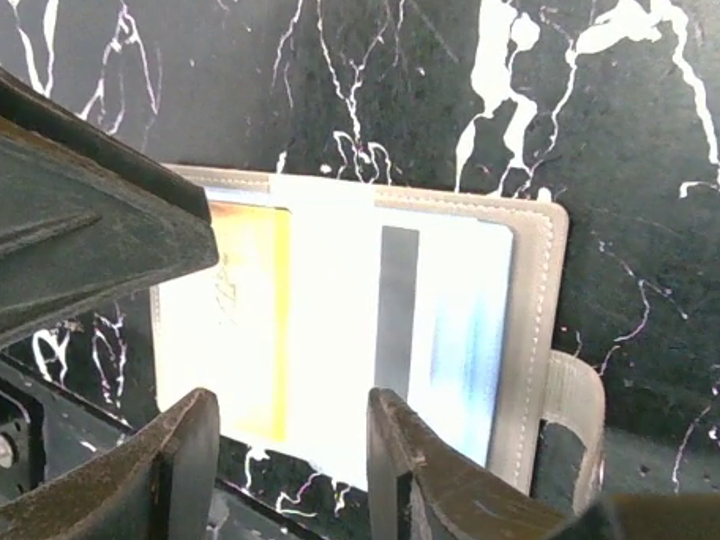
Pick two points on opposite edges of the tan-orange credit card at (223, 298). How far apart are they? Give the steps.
True size ≈ 8.7 cm
Edge pixels: (221, 429), (226, 204)
Apparent size = √((226 − 221)² + (429 − 204)²) = 225 px
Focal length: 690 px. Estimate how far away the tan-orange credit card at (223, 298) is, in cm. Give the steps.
Distance from the camera = focal length × true size / apparent size = 690 × 8.7 / 225 = 26.7 cm
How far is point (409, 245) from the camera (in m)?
0.205
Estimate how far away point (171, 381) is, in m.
0.283
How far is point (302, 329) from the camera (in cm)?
23.2
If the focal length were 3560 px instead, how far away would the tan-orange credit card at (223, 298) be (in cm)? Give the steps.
Distance from the camera = focal length × true size / apparent size = 3560 × 8.7 / 225 = 137.7 cm
